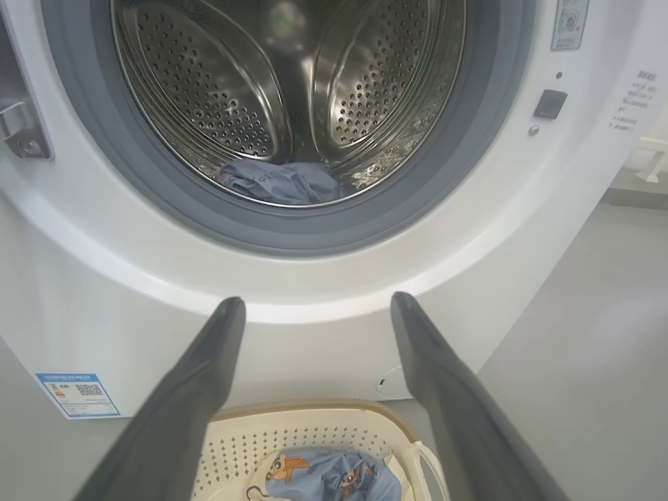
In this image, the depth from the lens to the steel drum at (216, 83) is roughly 48.6 cm.
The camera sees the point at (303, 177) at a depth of 41.8 cm.
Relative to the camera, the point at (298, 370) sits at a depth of 43.1 cm.
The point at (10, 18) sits 17.9 cm from the camera.
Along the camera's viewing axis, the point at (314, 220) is 34.7 cm out.
